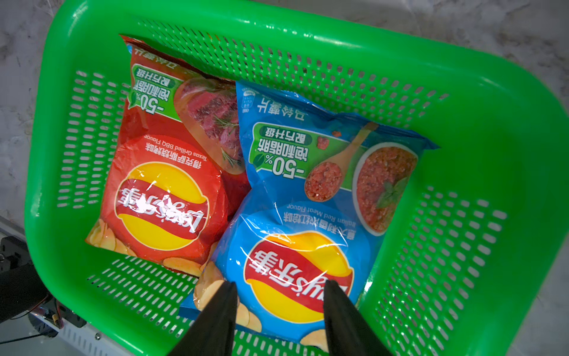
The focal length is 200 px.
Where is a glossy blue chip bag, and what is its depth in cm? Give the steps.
Location: (330, 166)
Opposite edges: (266, 334), (337, 114)
Size in the image = sqrt((337 - 266)**2 + (334 - 114)**2) = 231 px
True size ~ 18.0 cm
Distance from the camera = focal length * true size / size in the image = 200 * 18.0 / 231 = 15.6 cm
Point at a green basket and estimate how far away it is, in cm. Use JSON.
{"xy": [481, 224], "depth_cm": 12.9}
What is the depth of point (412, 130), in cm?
16.4
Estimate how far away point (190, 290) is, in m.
0.21
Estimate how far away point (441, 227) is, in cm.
15.7
